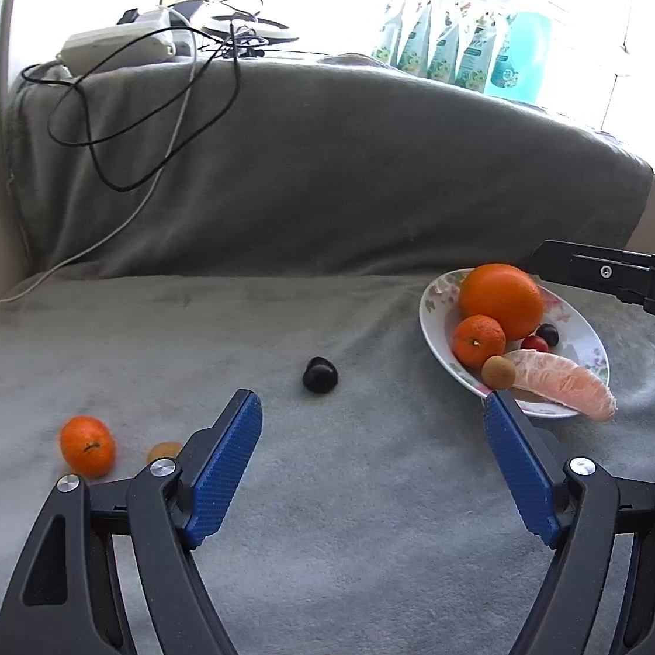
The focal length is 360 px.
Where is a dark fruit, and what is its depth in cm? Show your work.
Pixel: (319, 378)
Edge pixels: (312, 392), (328, 360)
Size in pixels = sqrt((328 - 312)^2 + (392 - 360)^2) = 36 px
Real size ≈ 2.4 cm
Depth = focal length * real size / size in pixels = 360 * 2.4 / 36 = 24.0 cm
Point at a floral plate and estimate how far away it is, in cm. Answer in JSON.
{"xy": [579, 344], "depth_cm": 29.8}
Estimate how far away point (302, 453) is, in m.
0.201
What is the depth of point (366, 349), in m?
0.277
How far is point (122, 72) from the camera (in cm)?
21.0
